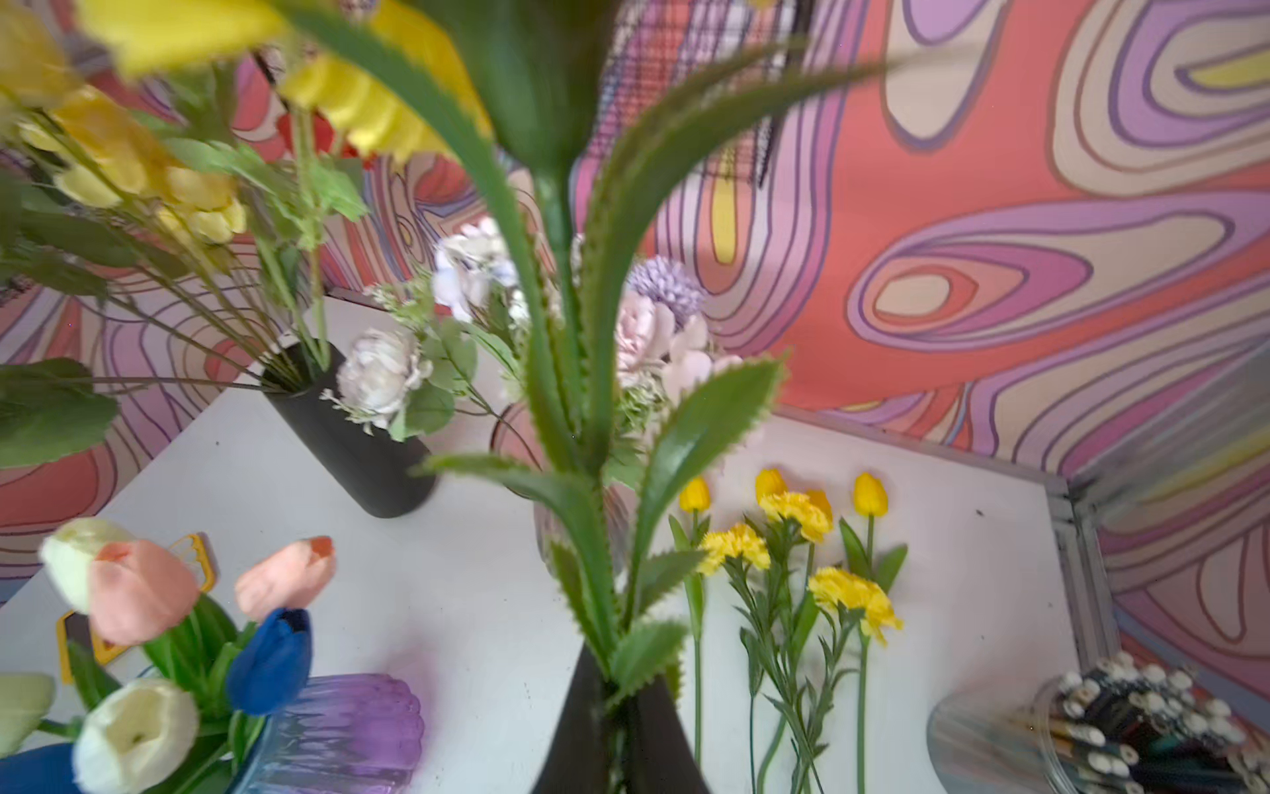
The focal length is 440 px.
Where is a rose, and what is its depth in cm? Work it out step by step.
Location: (385, 370)
Endpoints: (351, 408), (408, 337)
Span in pixels = √((408 − 351)² + (408 − 337)²) = 91 px
True span ≈ 5.8 cm
Distance from the camera = focal length × true span / span in pixels = 440 × 5.8 / 91 = 28.0 cm
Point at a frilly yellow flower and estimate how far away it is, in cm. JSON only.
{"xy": [782, 505], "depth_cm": 46.7}
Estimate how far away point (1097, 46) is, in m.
0.291
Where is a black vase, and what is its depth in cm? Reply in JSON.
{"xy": [368, 461], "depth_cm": 48.5}
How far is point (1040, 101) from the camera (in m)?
0.322
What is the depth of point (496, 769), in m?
0.400
